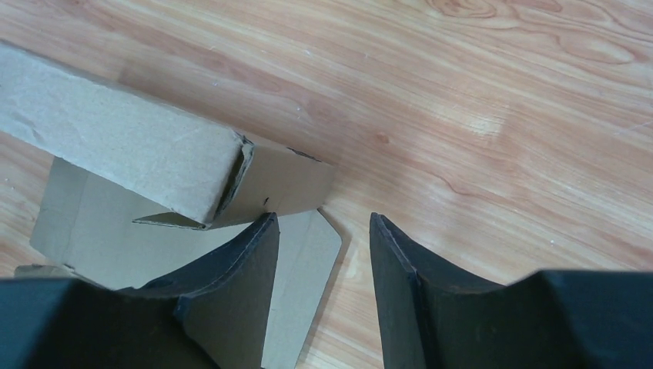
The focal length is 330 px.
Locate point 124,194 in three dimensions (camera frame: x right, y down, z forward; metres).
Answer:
(-0.162, 0.009, 0.267)

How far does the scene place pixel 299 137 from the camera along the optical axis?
0.779 ft

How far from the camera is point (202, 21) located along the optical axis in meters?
0.249

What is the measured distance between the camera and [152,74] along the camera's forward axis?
0.849 ft

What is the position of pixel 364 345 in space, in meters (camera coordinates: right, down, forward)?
(0.029, 0.115, 0.232)

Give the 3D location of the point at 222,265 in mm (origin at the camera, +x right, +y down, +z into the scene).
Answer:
(-26, 22, 87)

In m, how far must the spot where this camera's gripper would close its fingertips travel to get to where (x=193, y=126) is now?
0.067

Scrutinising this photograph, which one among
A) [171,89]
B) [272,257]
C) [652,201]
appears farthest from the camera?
[171,89]

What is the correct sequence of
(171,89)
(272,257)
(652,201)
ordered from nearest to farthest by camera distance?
(272,257), (652,201), (171,89)

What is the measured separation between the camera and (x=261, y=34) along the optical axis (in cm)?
24.1

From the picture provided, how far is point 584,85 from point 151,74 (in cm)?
30.3

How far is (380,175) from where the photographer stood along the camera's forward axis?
0.744ft

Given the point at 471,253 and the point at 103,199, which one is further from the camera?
the point at 103,199

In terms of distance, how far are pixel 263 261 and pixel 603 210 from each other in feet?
0.693

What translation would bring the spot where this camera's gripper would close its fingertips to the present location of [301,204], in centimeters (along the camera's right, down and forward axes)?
(-0.6, -0.6, 3.9)

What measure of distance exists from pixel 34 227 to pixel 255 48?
0.815 ft

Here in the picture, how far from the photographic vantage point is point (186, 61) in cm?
25.3

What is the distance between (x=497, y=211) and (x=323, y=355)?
0.515 ft

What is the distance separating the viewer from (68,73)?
116 mm

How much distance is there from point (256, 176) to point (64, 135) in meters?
0.067

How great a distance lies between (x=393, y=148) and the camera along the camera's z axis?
0.738 ft

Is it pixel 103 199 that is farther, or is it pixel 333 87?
pixel 103 199

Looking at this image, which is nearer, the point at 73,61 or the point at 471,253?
the point at 471,253

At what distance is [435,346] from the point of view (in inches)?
2.43

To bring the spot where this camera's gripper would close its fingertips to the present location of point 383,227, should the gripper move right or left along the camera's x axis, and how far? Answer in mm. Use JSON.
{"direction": "right", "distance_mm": 28}

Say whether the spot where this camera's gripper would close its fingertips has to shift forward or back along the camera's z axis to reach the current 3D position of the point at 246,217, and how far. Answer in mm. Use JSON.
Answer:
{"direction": "back", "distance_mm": 22}

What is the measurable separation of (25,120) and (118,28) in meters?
0.190
